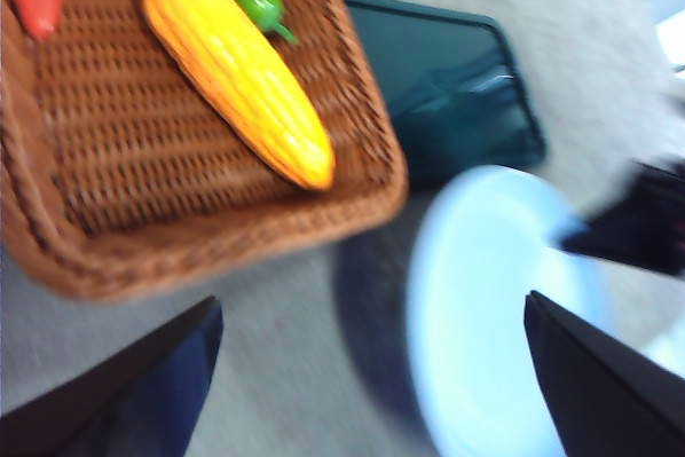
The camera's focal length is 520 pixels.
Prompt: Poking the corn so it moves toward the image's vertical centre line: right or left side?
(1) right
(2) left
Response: 2

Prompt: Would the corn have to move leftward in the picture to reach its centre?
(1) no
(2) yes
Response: 1

